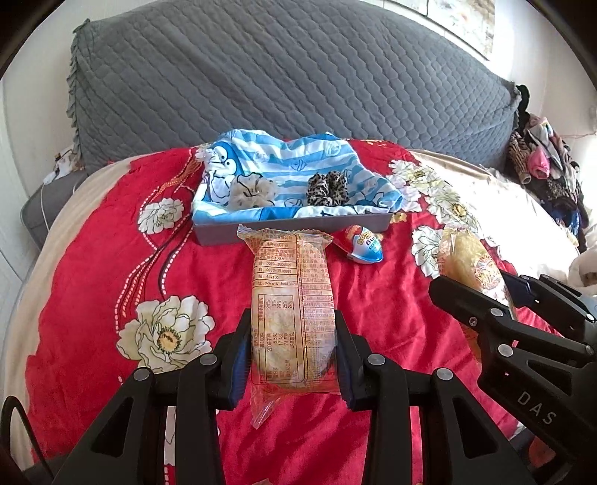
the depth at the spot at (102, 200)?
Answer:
About 367 mm.
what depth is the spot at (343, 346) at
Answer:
About 88 mm.
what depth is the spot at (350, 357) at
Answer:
About 81 mm.
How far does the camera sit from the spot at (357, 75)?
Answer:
About 570 mm.
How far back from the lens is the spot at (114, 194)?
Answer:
About 374 mm.
